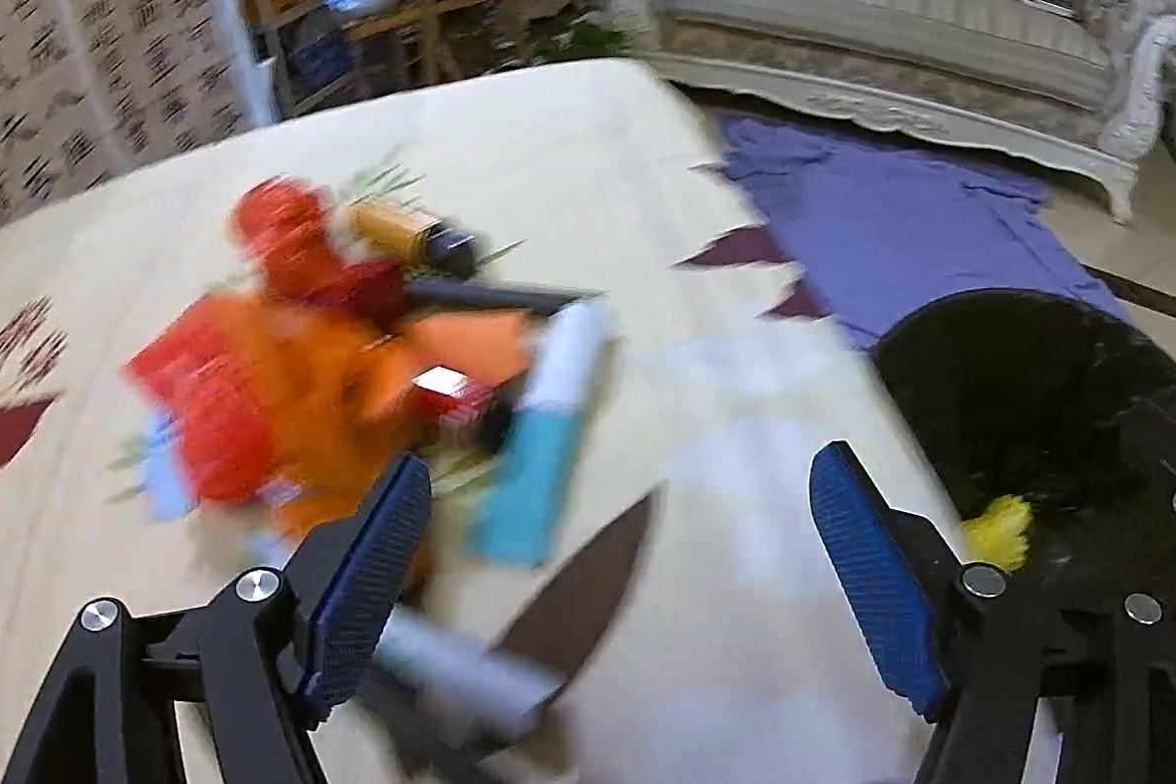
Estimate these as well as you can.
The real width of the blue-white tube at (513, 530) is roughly 2.1 cm.
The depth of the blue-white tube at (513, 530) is 16.6 cm.
